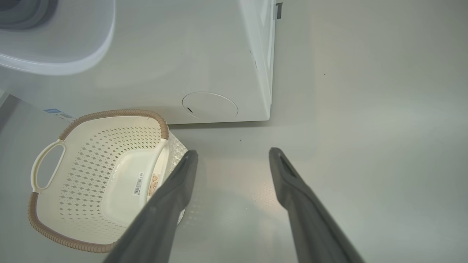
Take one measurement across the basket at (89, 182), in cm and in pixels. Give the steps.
True span ~ 25.2 cm
Opposite edges: (47, 237), (146, 110)
Span in the image = sqrt((146 - 47)**2 + (237 - 110)**2) = 161 px
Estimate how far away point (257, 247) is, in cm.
28.8
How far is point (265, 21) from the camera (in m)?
0.306
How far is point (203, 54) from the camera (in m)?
0.220
